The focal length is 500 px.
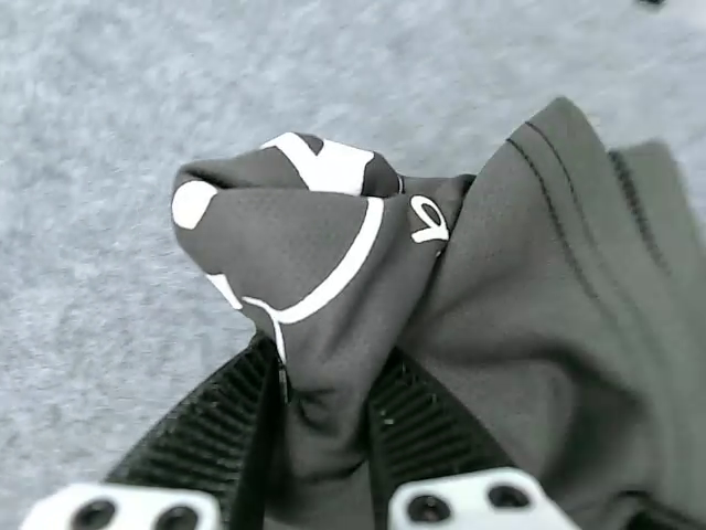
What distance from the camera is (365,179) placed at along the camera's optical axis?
129 mm

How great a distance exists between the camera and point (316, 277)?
109 millimetres

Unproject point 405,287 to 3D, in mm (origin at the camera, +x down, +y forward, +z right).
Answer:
(7, 116, 15)

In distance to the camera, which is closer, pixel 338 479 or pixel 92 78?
pixel 338 479

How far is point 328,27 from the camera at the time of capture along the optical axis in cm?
26.4

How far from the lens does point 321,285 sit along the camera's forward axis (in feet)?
0.35

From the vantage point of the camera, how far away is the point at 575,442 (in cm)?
13.8

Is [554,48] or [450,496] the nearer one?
[450,496]

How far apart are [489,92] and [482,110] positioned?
1.1 cm

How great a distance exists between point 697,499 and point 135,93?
0.909ft

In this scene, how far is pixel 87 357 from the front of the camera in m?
0.24

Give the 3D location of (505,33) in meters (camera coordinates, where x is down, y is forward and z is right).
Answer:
(-0.125, 0.279, 0.092)

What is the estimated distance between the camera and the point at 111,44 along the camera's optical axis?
256 mm

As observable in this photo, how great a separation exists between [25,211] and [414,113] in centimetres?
20.2

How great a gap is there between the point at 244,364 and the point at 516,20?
25.9 centimetres

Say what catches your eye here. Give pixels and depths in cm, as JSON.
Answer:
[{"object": "black shirt", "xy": [332, 287], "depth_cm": 10.8}]

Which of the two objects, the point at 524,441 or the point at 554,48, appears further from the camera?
the point at 554,48

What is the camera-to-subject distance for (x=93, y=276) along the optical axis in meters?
0.24
